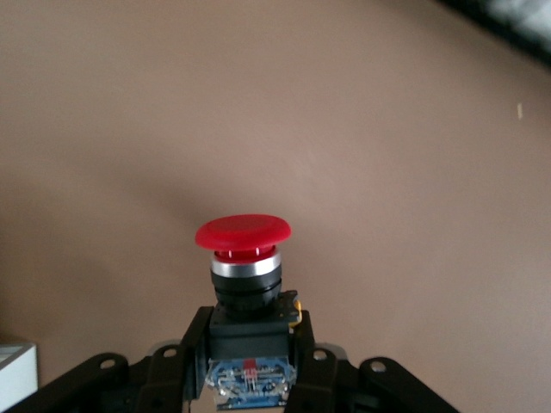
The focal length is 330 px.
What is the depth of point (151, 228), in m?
0.405
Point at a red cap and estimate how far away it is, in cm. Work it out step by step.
Pixel: (243, 233)
Endpoints: (195, 239), (289, 236)
Apparent size = √((289 − 195)² + (239 − 236)²) = 94 px
Actual size ≈ 3.9 cm
Depth = focal length × actual size ÷ apparent size = 330 × 3.9 ÷ 94 = 13.7 cm
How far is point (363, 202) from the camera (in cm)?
41.0
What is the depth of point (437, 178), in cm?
41.0
